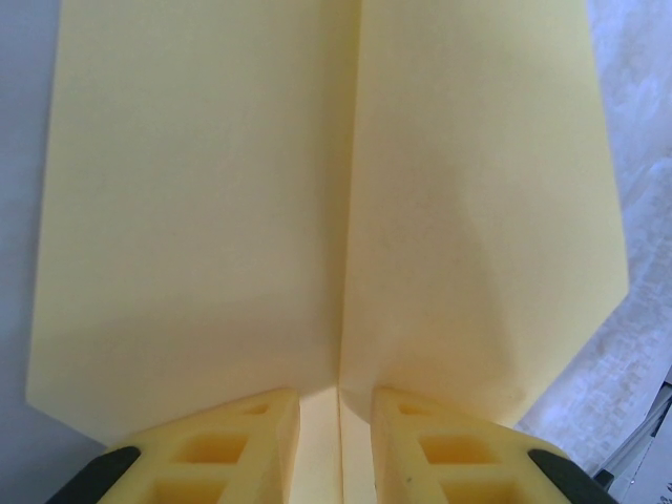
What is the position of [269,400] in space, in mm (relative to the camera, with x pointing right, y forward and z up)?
(-12, 81, -29)

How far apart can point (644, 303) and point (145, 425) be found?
301mm

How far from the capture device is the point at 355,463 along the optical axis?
108 mm

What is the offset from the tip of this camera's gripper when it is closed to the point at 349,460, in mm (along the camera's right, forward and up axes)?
(4, 14, -19)

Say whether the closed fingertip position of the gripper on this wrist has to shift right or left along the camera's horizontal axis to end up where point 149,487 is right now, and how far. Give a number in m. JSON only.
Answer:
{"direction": "left", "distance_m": 0.025}

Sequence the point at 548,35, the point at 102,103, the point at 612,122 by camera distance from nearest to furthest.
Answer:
the point at 102,103 < the point at 548,35 < the point at 612,122

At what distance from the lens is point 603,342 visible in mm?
234

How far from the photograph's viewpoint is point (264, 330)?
0.078 metres

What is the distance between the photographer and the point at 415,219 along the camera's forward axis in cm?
8.8

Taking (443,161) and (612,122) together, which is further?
(612,122)

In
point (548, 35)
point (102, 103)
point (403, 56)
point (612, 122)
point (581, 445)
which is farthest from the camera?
point (581, 445)

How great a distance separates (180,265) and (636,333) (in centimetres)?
32.0

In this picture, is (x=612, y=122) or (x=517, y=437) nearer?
(x=517, y=437)

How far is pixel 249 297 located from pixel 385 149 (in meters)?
0.039

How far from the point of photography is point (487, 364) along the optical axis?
95mm

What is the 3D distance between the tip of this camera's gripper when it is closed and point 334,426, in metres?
0.010

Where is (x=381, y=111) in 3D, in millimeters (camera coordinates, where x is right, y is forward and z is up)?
(10, 78, 27)

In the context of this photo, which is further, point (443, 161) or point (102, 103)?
point (443, 161)

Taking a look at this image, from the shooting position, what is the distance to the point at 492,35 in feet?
0.287

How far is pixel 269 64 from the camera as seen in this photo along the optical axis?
6.2 cm

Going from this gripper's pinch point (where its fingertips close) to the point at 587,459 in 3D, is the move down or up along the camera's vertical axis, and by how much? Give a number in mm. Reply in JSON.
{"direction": "down", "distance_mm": 134}

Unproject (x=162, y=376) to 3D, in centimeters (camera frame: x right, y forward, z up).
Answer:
(-2.8, 6.9, -2.0)

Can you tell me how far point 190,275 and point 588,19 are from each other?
0.120m

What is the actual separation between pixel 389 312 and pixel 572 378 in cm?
18.4

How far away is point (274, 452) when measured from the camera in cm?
6.8

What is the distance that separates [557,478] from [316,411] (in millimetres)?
52

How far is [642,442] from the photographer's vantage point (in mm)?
507
